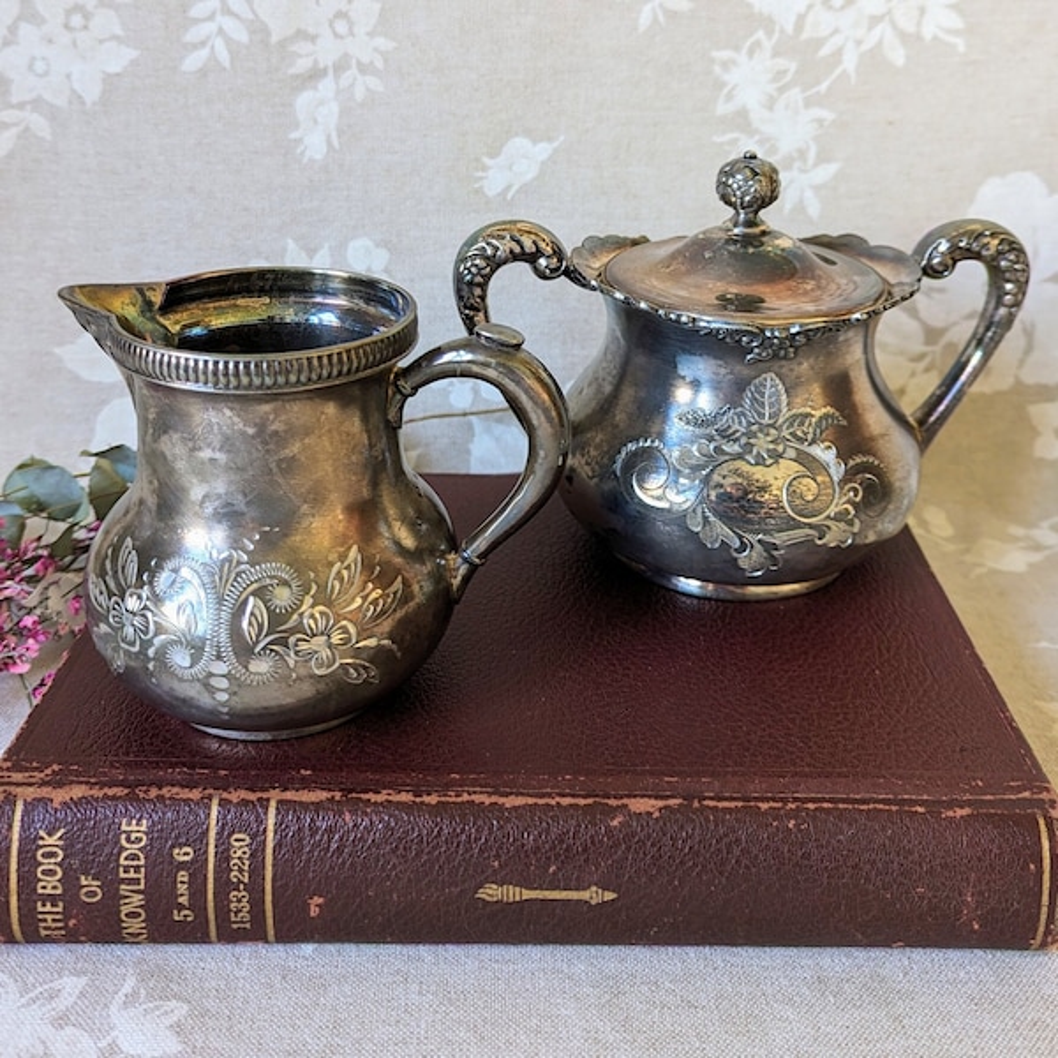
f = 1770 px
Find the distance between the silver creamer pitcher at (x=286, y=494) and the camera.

Depth: 18.0in.

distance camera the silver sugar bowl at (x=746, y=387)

Close to 20.3in.

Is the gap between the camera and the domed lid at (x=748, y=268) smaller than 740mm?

Yes.

